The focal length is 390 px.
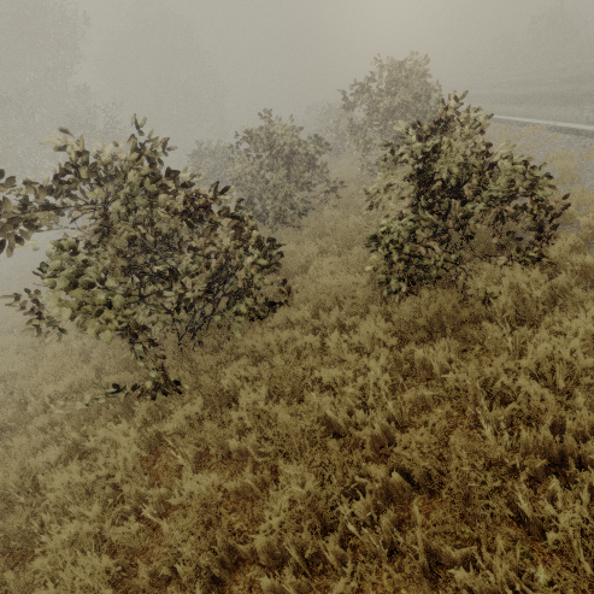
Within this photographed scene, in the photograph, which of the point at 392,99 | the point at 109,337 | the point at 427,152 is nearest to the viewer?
the point at 109,337

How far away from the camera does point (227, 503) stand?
3.98m

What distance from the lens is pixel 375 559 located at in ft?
9.66

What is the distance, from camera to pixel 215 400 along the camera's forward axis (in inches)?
197

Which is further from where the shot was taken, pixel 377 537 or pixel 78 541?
pixel 78 541

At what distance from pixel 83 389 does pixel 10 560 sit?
2864 mm

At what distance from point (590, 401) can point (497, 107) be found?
707 inches

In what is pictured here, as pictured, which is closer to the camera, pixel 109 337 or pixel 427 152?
pixel 109 337

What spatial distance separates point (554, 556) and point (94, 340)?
8.93 metres

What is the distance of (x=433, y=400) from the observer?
4.06 meters

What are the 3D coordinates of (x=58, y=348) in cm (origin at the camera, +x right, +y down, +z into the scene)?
(-522, 112, 840)

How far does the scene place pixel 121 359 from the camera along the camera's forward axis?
7.18 metres

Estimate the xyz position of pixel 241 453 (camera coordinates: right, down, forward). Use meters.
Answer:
(-0.63, 1.75, 4.37)

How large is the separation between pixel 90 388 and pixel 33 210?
11.7 ft

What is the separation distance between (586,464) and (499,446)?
61cm

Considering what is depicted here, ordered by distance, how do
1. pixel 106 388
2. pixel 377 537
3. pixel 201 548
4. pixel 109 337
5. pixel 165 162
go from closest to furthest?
pixel 377 537, pixel 201 548, pixel 109 337, pixel 106 388, pixel 165 162

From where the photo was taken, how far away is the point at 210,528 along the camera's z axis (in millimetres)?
3436

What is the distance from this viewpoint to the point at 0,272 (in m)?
30.7

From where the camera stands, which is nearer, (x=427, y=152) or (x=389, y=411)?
(x=389, y=411)

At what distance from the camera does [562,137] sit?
33.9 feet
